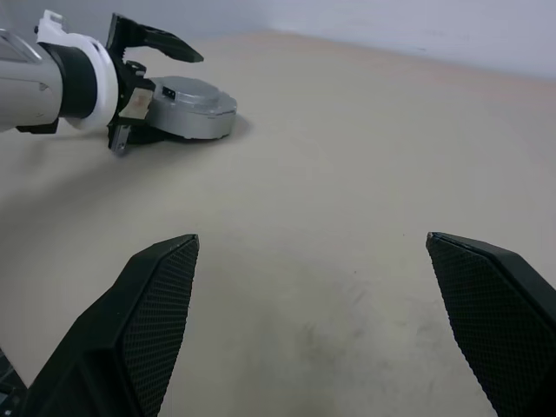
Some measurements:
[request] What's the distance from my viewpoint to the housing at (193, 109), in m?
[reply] ~0.289 m
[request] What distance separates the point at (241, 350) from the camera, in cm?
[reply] ~15.6 cm
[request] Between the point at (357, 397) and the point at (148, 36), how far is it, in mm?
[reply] ~284 mm
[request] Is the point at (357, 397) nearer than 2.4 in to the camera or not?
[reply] no
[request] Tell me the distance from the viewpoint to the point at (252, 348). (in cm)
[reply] ~15.7 cm
